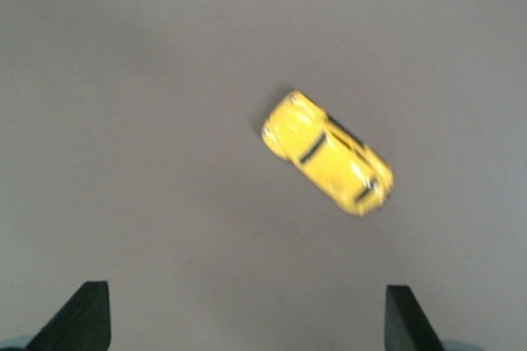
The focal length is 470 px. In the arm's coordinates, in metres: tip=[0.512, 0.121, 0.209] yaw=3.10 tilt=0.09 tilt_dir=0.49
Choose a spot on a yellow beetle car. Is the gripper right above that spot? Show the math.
Yellow beetle car: pixel (299, 132)
Going straight down, the gripper lands at: (285, 157)
Error right in the picture ≈ 0.012 m
Error up in the picture ≈ 0.025 m
Picture right, in the arm's axes = (cos(yaw), sin(yaw)) = (cos(3.10), sin(3.10)) = (-0.999, 0.042)
Picture up, in the arm's axes = (-sin(yaw), cos(yaw)) = (-0.042, -0.999)
Move = error right · picture right + error up · picture up = 0.012 · (-0.999, 0.042) + 0.025 · (-0.042, -0.999) = (-0.013, -0.024) m
Goal = tip + move = (0.512, 0.121) + (-0.013, -0.024) = (0.499, 0.097) m
Distance to move = √((-0.013)² + (-0.024)²) = 0.027 m
Lined up (within 0.02 m)? 0.027 ≥ 0.02, so no
